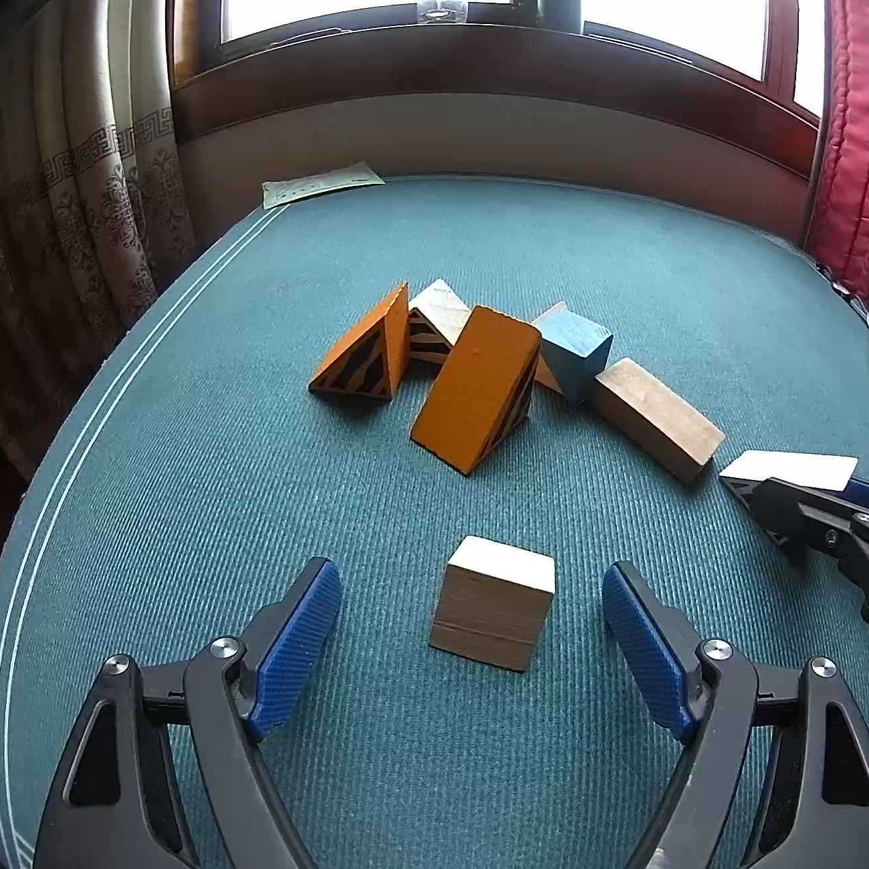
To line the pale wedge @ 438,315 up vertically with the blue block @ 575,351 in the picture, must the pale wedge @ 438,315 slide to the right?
Yes.
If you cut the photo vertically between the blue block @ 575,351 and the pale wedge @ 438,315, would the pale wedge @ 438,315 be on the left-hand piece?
Yes.
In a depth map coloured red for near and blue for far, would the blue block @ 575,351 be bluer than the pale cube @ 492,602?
Yes.
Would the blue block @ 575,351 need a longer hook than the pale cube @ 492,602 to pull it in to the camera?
Yes.
